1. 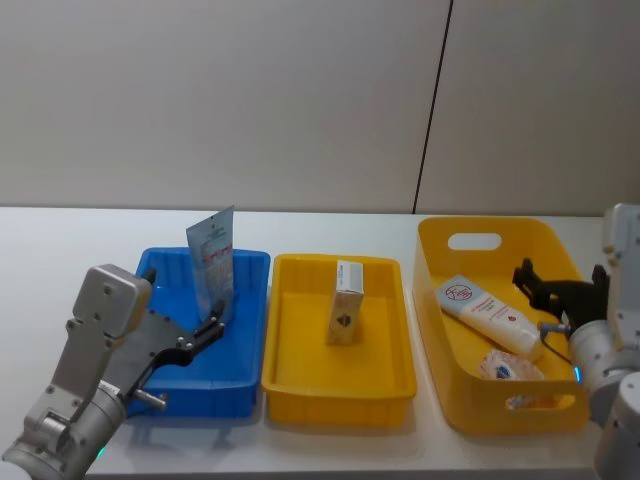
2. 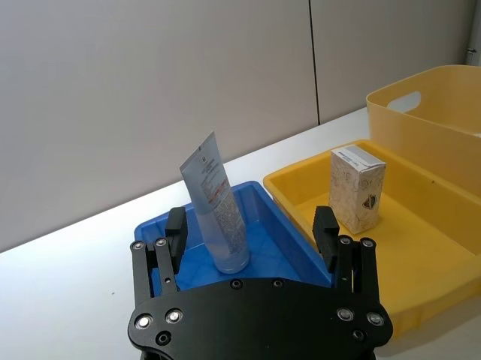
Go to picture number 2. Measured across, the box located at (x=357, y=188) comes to 7.0 centimetres.
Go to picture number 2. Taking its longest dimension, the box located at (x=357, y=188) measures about 11.2 centimetres.
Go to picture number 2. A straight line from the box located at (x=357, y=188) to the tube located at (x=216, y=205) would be 17.0 centimetres long.
